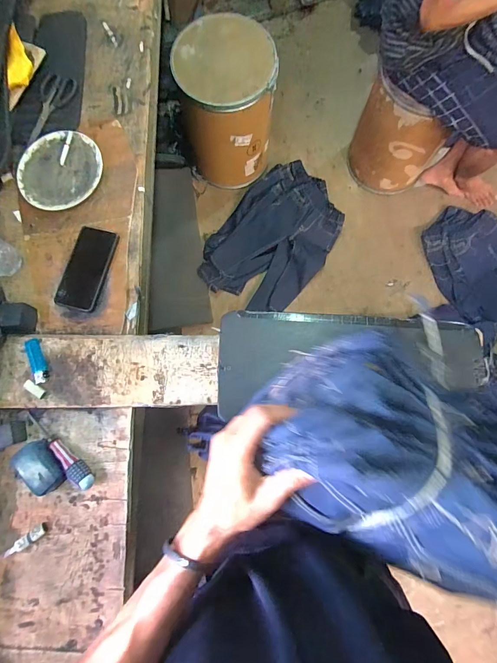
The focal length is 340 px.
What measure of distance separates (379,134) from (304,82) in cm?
62.4

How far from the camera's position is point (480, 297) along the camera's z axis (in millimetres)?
1425

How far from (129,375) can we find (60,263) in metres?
0.26

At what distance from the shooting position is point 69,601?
560 mm

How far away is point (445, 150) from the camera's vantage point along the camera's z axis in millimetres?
1402

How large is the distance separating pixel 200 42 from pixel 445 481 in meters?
1.42

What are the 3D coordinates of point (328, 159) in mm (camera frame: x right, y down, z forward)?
(378, -811, 1600)

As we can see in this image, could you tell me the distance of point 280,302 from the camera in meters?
1.50

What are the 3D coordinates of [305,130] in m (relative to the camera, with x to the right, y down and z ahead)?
(0.278, -0.971, 1.636)

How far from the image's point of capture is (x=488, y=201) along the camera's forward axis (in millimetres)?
1539

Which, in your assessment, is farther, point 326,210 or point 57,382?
point 326,210

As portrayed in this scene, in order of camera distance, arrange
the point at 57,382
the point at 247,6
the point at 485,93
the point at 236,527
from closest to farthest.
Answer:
the point at 236,527 < the point at 57,382 < the point at 485,93 < the point at 247,6

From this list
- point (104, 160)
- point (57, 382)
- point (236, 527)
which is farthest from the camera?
point (104, 160)

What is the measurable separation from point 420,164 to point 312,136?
1.753ft

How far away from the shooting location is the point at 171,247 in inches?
53.73

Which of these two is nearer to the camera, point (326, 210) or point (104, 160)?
point (104, 160)

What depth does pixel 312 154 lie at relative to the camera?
160.9 centimetres

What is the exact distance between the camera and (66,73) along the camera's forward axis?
2.393 feet

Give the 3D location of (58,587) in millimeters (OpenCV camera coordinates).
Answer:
(-315, 424, 562)

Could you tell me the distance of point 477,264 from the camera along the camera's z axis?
1450mm

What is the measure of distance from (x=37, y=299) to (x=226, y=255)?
0.93 metres

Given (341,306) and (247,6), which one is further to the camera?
(247,6)

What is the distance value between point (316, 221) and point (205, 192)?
21.51 inches
